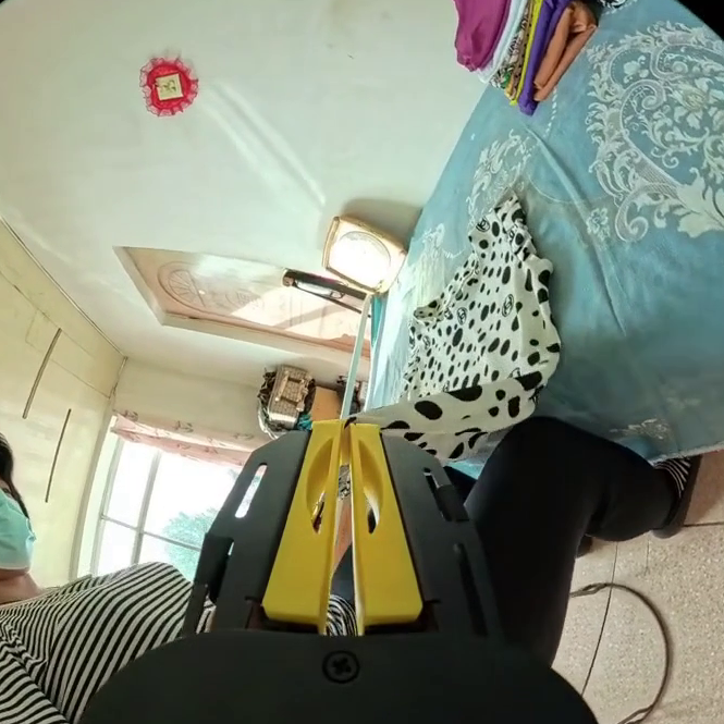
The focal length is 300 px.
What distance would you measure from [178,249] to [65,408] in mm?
2288

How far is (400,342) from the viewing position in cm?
110.6

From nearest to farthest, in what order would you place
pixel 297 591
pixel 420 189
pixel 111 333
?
pixel 297 591, pixel 420 189, pixel 111 333

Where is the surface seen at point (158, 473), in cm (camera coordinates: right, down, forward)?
(-248.5, 123.6, 301.3)

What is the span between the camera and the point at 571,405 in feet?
1.056

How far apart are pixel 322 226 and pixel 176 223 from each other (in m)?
0.838

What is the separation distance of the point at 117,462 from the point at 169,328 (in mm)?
2055

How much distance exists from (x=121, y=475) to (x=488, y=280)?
427.3cm

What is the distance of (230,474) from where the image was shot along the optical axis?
310.5 centimetres

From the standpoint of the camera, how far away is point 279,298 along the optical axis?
2130 millimetres

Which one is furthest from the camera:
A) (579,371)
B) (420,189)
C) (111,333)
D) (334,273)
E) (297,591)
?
(111,333)

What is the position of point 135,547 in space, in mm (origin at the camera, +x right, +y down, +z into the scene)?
(-2810, 2124, 2605)

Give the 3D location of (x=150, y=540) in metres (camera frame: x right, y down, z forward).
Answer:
(-2.581, 2.032, 2.685)

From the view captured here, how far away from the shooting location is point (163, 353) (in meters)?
3.013

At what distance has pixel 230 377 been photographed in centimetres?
332.7

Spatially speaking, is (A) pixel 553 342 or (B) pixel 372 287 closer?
(A) pixel 553 342

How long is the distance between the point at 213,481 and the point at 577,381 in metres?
3.678

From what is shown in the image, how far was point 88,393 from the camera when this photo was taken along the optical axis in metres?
2.593

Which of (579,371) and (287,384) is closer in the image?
(579,371)

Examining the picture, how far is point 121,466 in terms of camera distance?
2.938m

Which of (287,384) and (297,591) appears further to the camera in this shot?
(287,384)

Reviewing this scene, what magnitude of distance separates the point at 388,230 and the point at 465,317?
0.920 meters

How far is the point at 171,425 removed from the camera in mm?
3038
